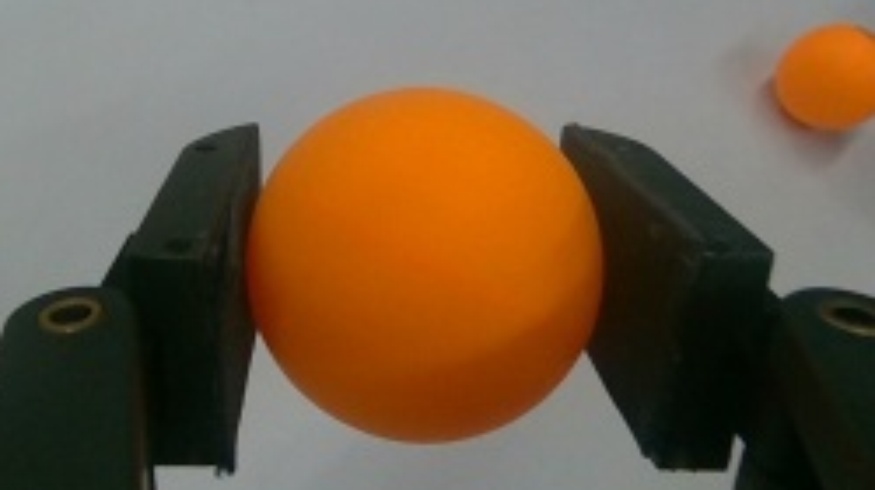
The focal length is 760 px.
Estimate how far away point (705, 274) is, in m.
0.07
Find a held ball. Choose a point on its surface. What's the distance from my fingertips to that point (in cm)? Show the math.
Where the fingertips would meet: at (400, 192), depth ≈ 11.2 cm
Held ball: at (425, 264), depth ≈ 8.0 cm
Forward = object depth - fingertip depth = 8.0 - 11.2 = -3.2 cm
Right of the fingertips ≈ 0.0 cm
Down from the fingertips ≈ 0.7 cm
Straight-line distance = √(forward² + right² + down²) = √((-3.2)² + 0.0² + 0.7²) = 3.3 cm
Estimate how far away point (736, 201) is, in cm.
28.2
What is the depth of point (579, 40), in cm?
30.5
